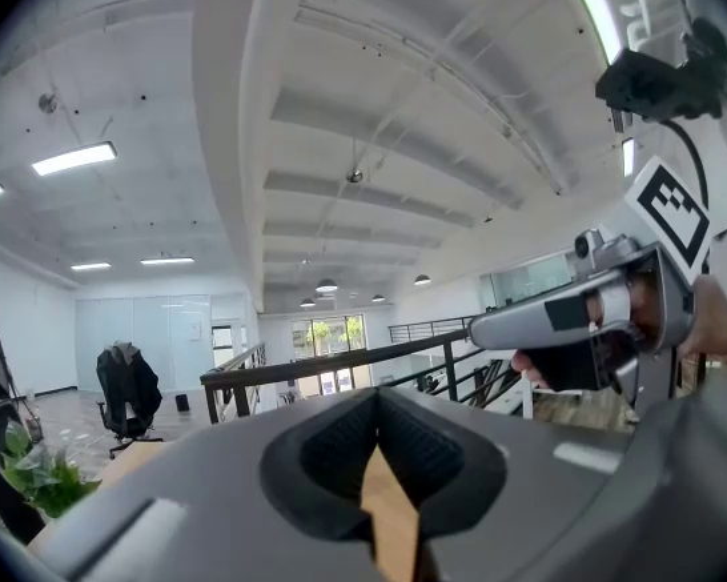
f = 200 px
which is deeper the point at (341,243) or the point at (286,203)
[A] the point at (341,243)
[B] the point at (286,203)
[A]
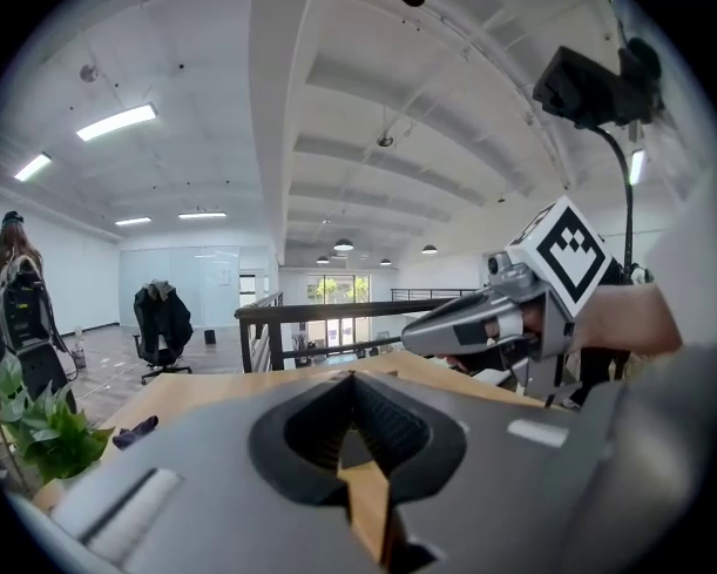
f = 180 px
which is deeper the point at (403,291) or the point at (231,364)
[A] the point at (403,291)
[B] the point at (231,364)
[A]
